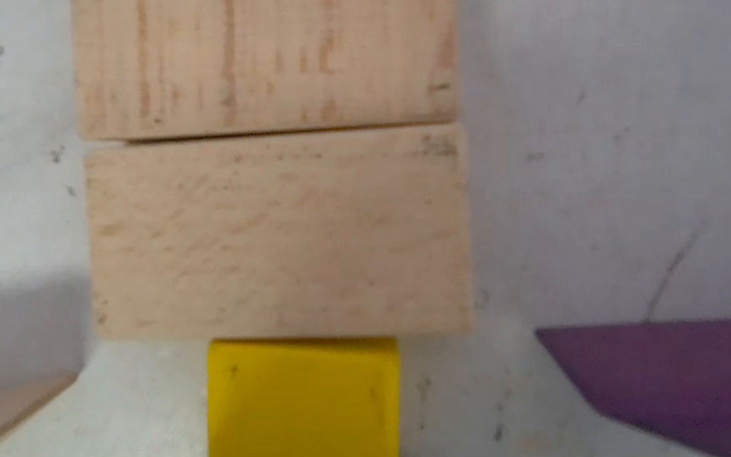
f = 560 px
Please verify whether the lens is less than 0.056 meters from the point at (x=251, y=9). No
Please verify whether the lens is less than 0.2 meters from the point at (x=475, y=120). Yes
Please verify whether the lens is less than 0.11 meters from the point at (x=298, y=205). Yes
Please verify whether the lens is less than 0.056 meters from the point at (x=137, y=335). No
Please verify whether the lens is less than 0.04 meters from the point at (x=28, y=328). No
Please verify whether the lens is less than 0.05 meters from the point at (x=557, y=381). No
